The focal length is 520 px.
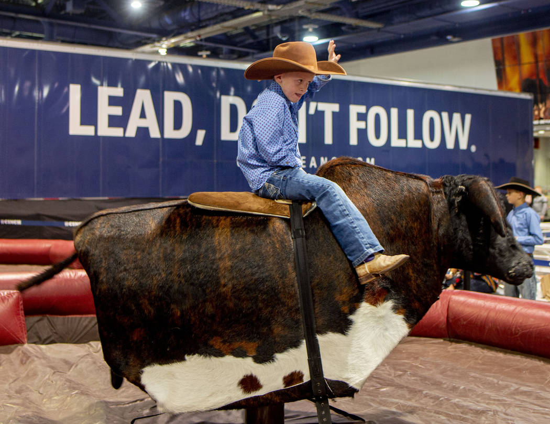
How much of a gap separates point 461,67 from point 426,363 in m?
12.4

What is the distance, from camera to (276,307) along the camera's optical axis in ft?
7.31

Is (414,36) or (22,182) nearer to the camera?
(22,182)

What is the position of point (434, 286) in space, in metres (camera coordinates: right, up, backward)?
(0.75, -0.35, -2.42)

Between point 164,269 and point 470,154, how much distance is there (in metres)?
8.43

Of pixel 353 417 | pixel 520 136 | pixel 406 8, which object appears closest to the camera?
pixel 353 417

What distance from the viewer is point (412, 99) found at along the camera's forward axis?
28.6 ft

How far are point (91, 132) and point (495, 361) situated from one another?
5.17 meters

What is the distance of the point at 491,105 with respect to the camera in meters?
9.82

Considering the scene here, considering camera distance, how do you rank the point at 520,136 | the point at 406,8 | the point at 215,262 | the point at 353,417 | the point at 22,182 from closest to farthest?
the point at 215,262
the point at 353,417
the point at 22,182
the point at 520,136
the point at 406,8

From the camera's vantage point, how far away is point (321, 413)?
7.35 ft

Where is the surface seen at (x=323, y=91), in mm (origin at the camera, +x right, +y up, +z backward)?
(741, 1835, -7883)

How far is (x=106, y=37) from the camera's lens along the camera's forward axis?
15.4 metres

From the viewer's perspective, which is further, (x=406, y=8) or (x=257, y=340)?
(x=406, y=8)

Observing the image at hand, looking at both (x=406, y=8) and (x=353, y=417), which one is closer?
(x=353, y=417)

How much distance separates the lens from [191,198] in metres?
2.28

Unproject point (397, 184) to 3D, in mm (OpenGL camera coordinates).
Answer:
(586, 130, -2459)

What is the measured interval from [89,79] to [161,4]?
8.31 m

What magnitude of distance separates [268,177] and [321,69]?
2.07 feet

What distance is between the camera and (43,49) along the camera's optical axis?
6281 mm

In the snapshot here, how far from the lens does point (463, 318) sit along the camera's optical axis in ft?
14.9

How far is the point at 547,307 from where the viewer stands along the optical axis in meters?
4.05

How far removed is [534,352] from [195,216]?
3133 mm
